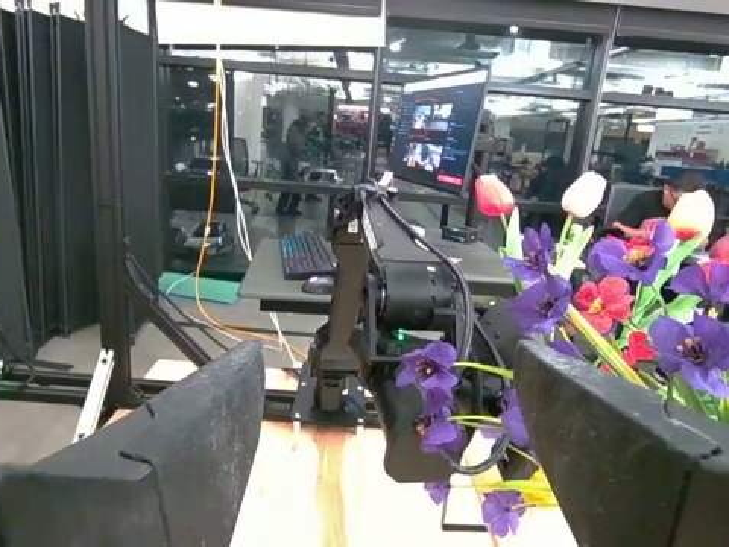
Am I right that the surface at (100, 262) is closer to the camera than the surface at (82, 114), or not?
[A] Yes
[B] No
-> [A] Yes
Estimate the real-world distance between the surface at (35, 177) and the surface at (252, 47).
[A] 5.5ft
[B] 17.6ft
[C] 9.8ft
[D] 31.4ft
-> [A] 5.5ft
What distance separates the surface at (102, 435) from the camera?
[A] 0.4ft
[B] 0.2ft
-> [B] 0.2ft
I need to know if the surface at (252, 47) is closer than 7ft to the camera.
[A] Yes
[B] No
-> [B] No
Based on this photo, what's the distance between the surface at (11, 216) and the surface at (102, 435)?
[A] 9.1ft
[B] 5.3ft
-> [A] 9.1ft
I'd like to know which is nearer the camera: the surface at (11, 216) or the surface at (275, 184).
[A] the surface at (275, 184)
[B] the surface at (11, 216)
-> [B] the surface at (11, 216)
